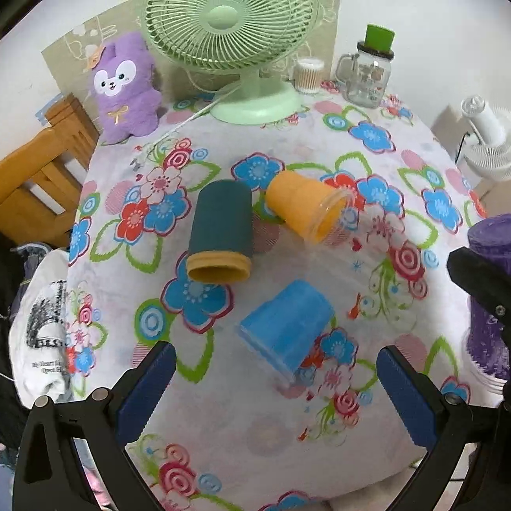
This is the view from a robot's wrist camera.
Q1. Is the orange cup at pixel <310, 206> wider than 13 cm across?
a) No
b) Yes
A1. a)

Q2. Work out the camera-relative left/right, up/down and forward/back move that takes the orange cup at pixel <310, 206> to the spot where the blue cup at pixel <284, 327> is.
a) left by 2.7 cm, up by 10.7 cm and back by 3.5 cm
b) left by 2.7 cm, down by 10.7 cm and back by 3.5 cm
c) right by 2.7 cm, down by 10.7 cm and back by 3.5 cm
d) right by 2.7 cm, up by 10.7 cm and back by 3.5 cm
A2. b)

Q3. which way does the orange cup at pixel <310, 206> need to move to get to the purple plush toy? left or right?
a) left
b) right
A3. a)

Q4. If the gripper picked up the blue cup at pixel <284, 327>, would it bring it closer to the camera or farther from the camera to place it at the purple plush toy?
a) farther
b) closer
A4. a)

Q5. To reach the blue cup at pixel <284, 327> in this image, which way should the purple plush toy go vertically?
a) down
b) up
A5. a)

